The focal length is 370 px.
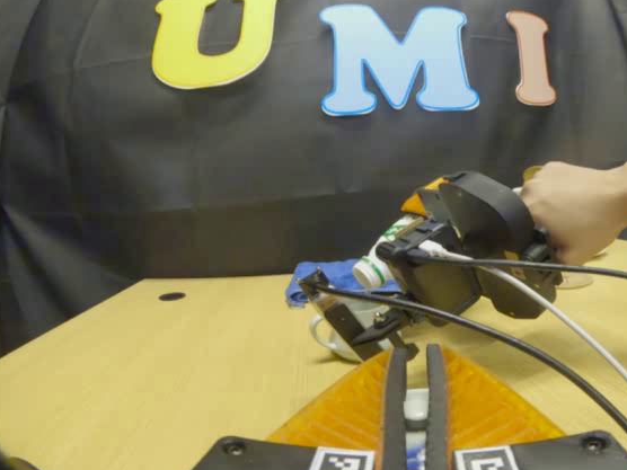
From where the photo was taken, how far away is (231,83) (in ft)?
2.539

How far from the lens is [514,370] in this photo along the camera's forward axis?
319 mm

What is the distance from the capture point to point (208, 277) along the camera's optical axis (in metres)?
0.866

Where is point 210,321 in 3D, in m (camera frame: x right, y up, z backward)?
(-0.183, -0.169, -0.591)

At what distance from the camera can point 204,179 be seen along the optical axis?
2.662ft

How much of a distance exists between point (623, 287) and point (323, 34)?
0.893 meters

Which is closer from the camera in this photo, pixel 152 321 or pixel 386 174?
pixel 152 321

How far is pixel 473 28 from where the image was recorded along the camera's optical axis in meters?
0.740

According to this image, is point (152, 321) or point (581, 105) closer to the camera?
point (152, 321)

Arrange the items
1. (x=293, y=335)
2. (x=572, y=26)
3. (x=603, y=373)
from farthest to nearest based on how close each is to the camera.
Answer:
1. (x=572, y=26)
2. (x=293, y=335)
3. (x=603, y=373)

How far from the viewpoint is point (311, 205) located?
814mm

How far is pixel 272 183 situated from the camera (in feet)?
2.650

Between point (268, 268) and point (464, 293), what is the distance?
0.611 m

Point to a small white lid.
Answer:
[416, 406]

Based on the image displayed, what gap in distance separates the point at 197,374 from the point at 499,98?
0.927m

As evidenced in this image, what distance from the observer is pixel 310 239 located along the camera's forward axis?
2.728 ft

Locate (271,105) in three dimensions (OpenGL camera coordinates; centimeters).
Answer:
(-11.0, 32.9, -77.8)

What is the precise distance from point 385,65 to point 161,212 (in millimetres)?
670
